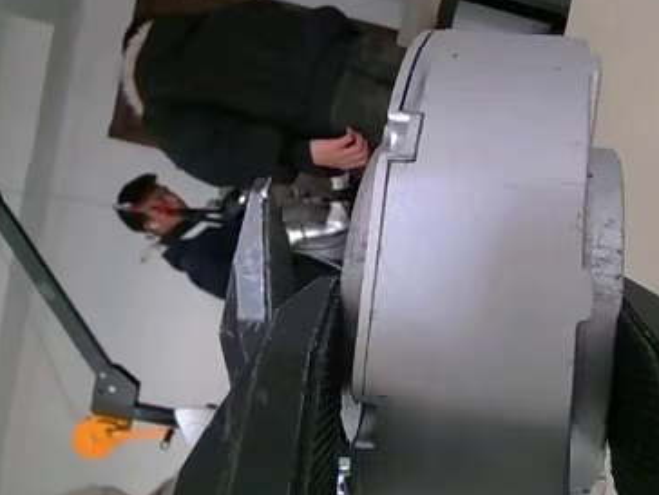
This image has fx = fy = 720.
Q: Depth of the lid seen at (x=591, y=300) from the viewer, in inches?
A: 3 inches or so.
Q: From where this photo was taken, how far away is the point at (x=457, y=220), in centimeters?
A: Estimated at 8 centimeters.
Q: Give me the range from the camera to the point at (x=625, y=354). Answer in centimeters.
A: That's 8 centimeters.
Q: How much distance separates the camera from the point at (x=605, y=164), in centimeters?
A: The point at (x=605, y=164) sits about 9 centimeters away.
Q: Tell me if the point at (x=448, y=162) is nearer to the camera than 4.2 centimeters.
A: No
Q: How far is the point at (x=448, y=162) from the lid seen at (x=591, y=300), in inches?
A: My estimate is 1 inch.
